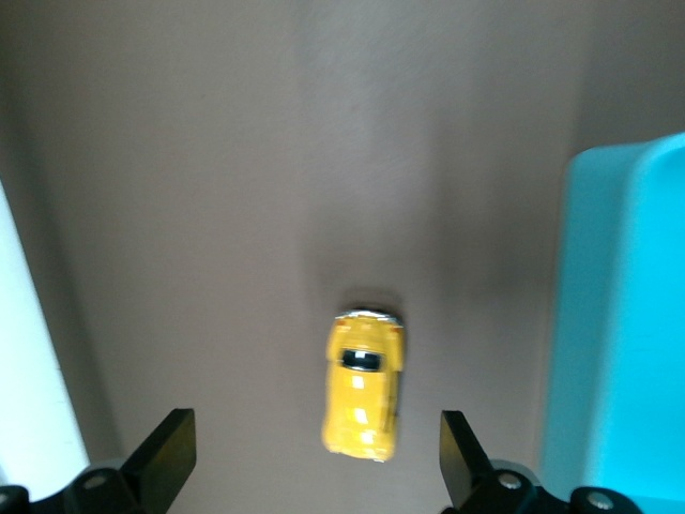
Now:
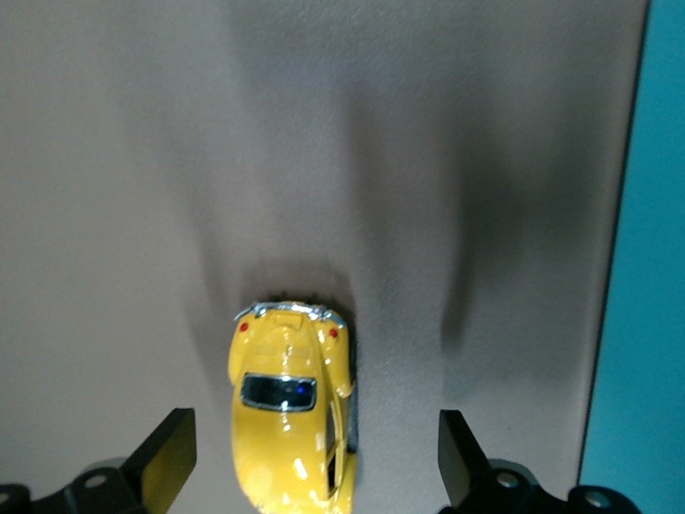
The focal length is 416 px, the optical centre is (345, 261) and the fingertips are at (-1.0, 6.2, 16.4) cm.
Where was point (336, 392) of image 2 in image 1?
[394, 366]
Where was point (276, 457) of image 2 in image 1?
[357, 399]
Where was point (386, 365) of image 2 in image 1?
[422, 357]
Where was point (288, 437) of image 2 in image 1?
[366, 387]
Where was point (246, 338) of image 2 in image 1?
[344, 329]
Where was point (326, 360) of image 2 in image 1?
[390, 344]
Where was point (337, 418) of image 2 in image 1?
[393, 382]
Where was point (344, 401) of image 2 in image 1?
[397, 373]
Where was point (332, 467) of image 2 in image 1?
[388, 413]
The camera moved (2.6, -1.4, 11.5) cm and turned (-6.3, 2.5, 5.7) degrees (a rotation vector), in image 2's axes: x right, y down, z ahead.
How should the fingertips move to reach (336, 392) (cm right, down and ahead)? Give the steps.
Same point in image 1: (394, 366)
Lens distortion: small
Corrected for the turn = (394, 366) rotated by (6.3, -2.5, -5.7) degrees = (383, 314)
Parallax in y = 314 - 392 = -78 px
Pixels from centre = 314 - 261 = 53 px
Depth = (focal length · move down - pixels from centre · move ahead) / parallax = (416 · (-1.4) - 53 · 11.5) / (-78) = (-582.4 - 609.5) / (-78) = -1191.9 / (-78) = 15.3 cm
Right of the camera = (x - centre x) · depth / focal length = (336 - 345) · 15.3 / 416 = -0.3 cm
Down from the camera = (y - centre y) · depth / focal length = (392 - 261) · 15.3 / 416 = 4.8 cm
Offset = (right, down, depth) - fingertips = (-0.3, 4.8, 15.3) - (-1.0, 6.2, 16.4) = (0.7, -1.4, -1.1) cm
Between the fingers? maybe
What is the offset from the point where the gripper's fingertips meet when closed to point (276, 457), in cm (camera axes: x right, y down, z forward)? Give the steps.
Same point in image 1: (357, 399)
Lens distortion: small
Corrected for the turn = (357, 399) rotated by (6.3, -2.5, -5.7) degrees = (350, 349)
Parallax in y = 349 - 457 = -108 px
Pixels from centre = 349 - 261 = 88 px
Depth = (focal length · move down - pixels from centre · move ahead) / parallax = (416 · (-1.4) - 88 · 11.5) / (-108) = (-582.4 - 1012) / (-108) = -1594.4 / (-108) = 14.8 cm
Right of the camera = (x - centre x) · depth / focal length = (276 - 345) · 14.8 / 416 = -2.5 cm
Down from the camera = (y - centre y) · depth / focal length = (457 - 261) · 14.8 / 416 = 7.0 cm
Offset = (right, down, depth) - fingertips = (-2.5, 7.0, 14.8) - (-1.0, 6.2, 16.4) = (-1.5, 0.8, -1.6) cm
Between the fingers? yes
